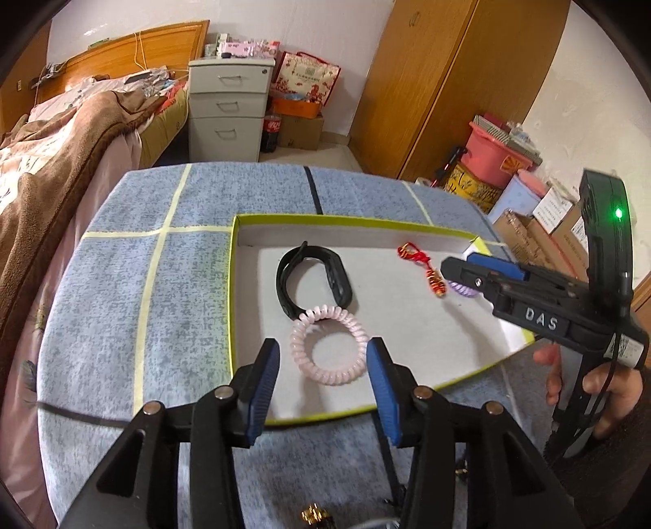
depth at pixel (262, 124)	104.3 cm.
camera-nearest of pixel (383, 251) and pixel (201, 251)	Pixel (201, 251).
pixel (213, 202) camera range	23.3 cm.
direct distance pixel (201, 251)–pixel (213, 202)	7.0 cm.
